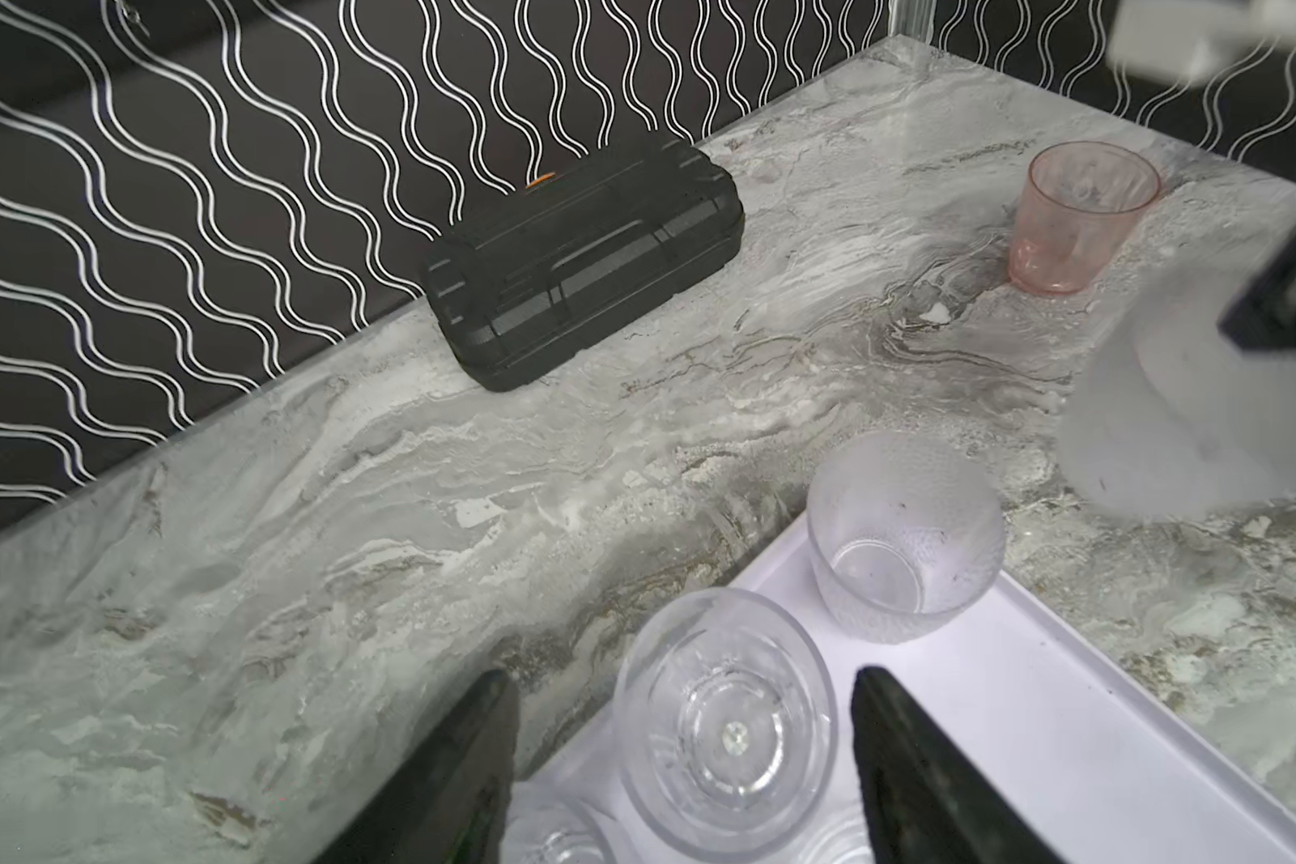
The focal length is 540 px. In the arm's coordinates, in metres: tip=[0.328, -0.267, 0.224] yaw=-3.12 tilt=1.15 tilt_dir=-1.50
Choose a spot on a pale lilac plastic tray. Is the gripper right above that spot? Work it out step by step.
Pale lilac plastic tray: at (1139, 802)
Where the gripper would land: (744, 795)
Error right in the picture ≈ 0.171 m
Error up in the picture ≈ -0.006 m
Picture right, in the arm's axes = (cos(yaw), sin(yaw)) = (cos(-3.12), sin(-3.12)) = (-1.000, -0.022)
Picture up, in the arm's axes = (-sin(yaw), cos(yaw)) = (0.022, -1.000)
Move = error right × picture right + error up × picture up = 0.171 × (-1.000, -0.022) + (-0.006) × (0.022, -1.000) = (-0.171, 0.002) m
Target = tip + move = (0.328, -0.267) + (-0.171, 0.002) = (0.157, -0.265) m
Distance to move = √((-0.171)² + 0.002²) = 0.171 m
Lined up (within 0.02 m)? 0.171 ≥ 0.02, so no
